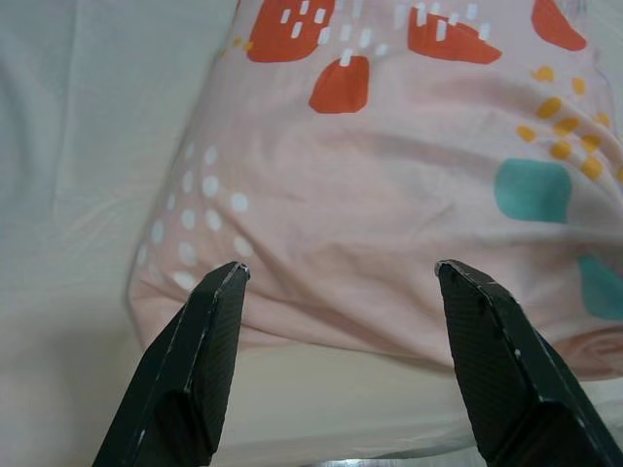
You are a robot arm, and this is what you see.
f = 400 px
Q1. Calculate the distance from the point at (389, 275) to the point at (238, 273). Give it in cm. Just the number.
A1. 14.2

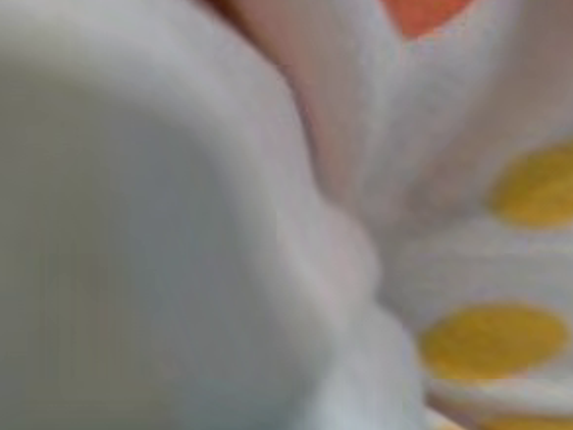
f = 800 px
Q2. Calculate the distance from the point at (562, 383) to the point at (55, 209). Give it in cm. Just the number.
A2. 5.8

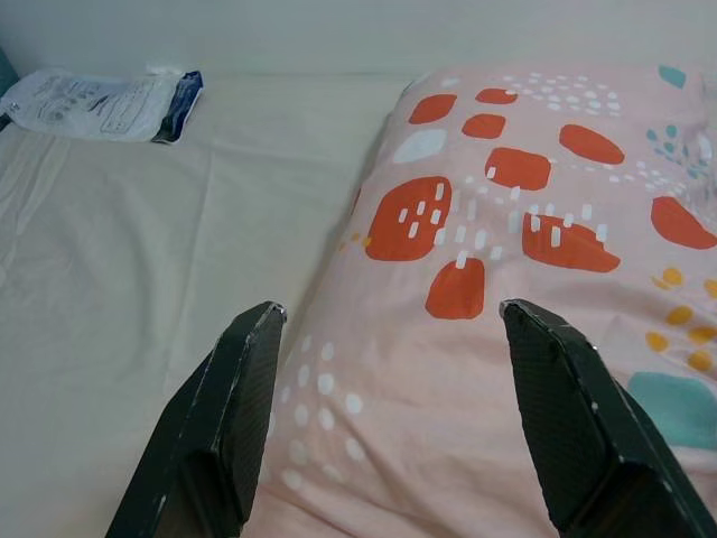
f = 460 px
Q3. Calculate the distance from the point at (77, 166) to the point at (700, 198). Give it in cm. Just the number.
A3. 80.1

